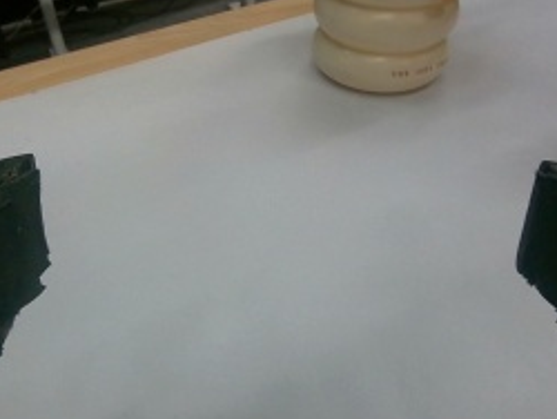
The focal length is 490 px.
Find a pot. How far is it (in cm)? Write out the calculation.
Pixel: (382, 14)
Endpoints: (314, 4), (457, 11)
Apparent size = √((457 - 314)² + (11 - 4)²) = 143 px
Actual size ≈ 9.6 cm
Depth = focal length × actual size / apparent size = 490 × 9.6 / 143 = 32.9 cm
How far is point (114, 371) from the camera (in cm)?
20.1
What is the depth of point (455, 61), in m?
0.390
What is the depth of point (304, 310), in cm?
21.9
